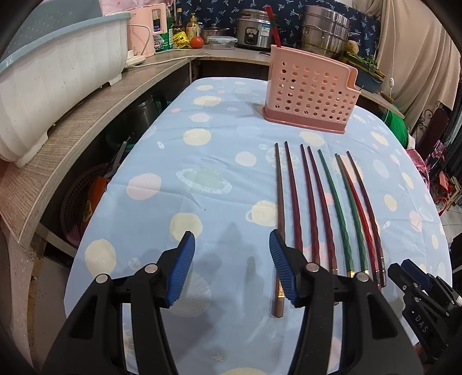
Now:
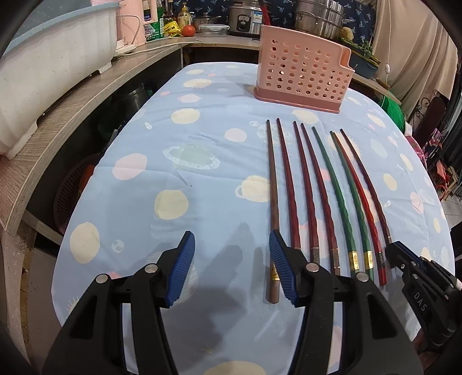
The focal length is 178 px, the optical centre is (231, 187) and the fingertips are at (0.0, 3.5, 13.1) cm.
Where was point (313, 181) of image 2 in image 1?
[317, 204]
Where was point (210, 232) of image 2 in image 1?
[222, 252]
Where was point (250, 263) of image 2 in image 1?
[257, 282]
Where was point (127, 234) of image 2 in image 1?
[142, 252]
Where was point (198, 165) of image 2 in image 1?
[211, 189]
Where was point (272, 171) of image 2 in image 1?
[280, 195]
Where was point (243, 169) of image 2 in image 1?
[253, 194]
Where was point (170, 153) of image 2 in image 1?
[183, 175]
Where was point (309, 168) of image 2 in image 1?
[314, 191]
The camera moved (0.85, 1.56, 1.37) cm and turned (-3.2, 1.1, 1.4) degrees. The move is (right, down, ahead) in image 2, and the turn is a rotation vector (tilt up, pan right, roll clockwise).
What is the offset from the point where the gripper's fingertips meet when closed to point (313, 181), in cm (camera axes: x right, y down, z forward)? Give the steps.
Match in image 1: (317, 204)
Lens distortion: too large to triangulate
Depth ≈ 19.1 cm
Right of the camera ≈ 9.6 cm
Down from the camera ≈ -0.7 cm
From the fingertips = (right, down, depth) - fingertips = (9.6, -0.7, 19.1) - (0.0, 3.5, 13.1) = (9.6, -4.2, 6.0) cm
Between the fingers? no
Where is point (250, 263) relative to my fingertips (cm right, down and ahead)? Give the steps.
Match in image 1: (257, 282)
Lens distortion: too large to triangulate
Depth ≈ 13.8 cm
Right of the camera ≈ 1.6 cm
Down from the camera ≈ 6.4 cm
From the fingertips = (right, down, depth) - fingertips = (1.6, 6.4, 13.8) - (0.0, 3.5, 13.1) = (1.6, 2.9, 0.7) cm
Between the fingers? no
